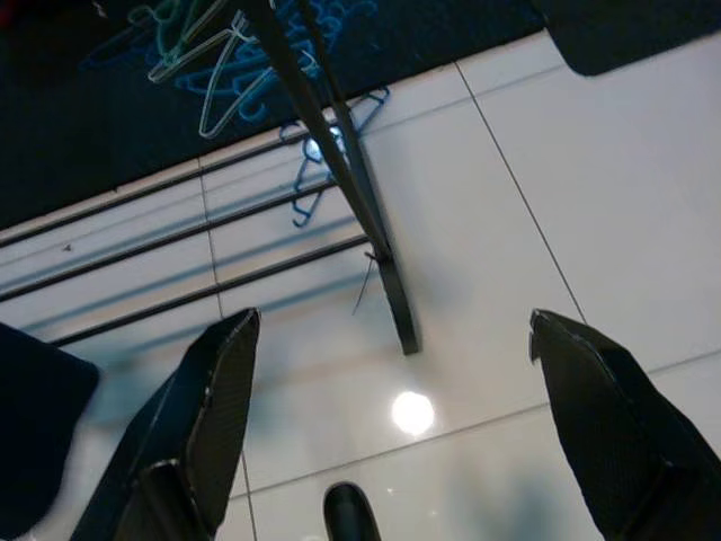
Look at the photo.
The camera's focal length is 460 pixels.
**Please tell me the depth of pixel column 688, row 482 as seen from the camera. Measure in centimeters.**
about 6.6 cm

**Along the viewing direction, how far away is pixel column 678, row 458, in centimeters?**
about 6.6 cm

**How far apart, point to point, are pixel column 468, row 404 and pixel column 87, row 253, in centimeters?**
about 73.1 cm

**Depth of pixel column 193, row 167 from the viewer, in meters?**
about 0.884 m

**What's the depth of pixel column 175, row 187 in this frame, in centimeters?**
about 87.6 cm

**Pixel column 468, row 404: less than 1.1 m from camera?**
yes

